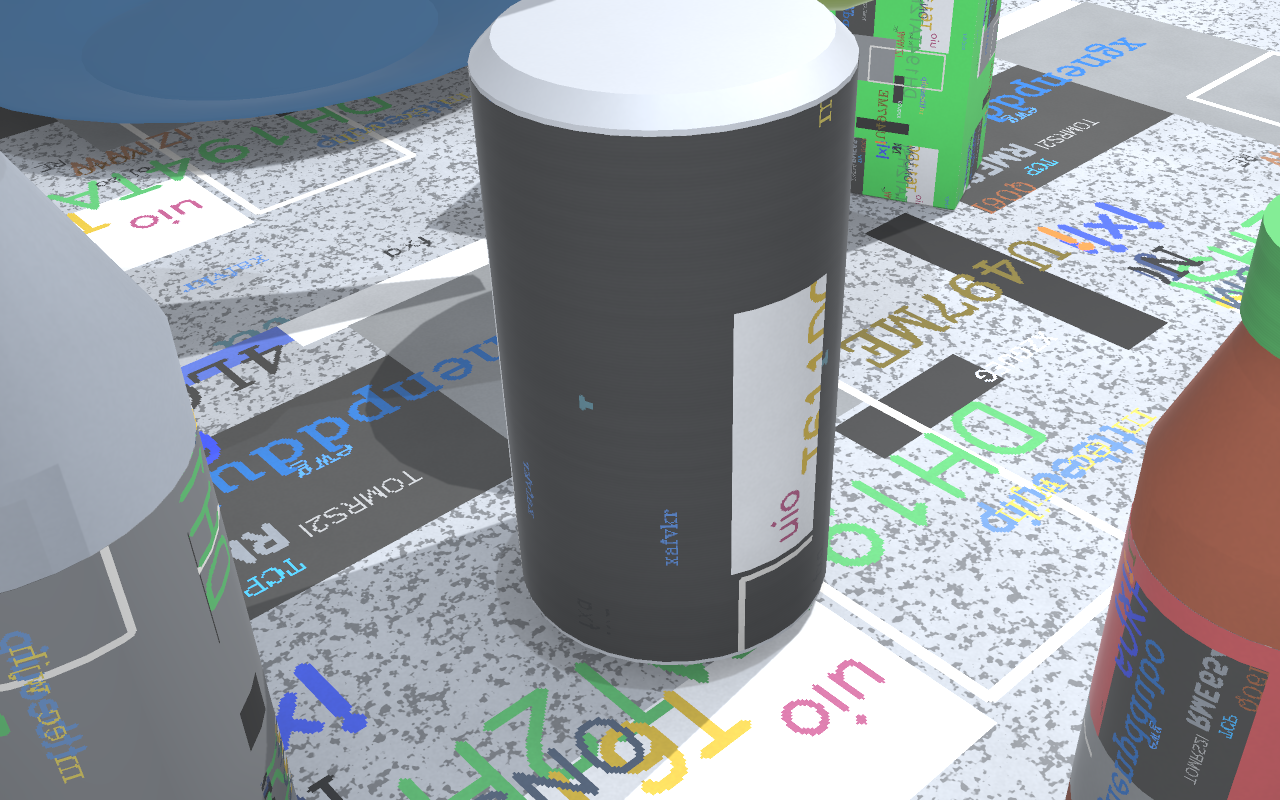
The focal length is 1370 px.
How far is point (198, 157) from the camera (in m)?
0.48
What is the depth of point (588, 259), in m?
0.22
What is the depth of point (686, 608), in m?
0.26
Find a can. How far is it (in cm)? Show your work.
Position in the image: (668, 308)
Endpoints: (496, 332), (841, 332)
Span in pixels = 841 - 496 = 345 px
Actual span ≈ 6.2 cm
Depth = focal length × actual span / span in pixels = 1370 × 6.2 / 345 = 24.6 cm
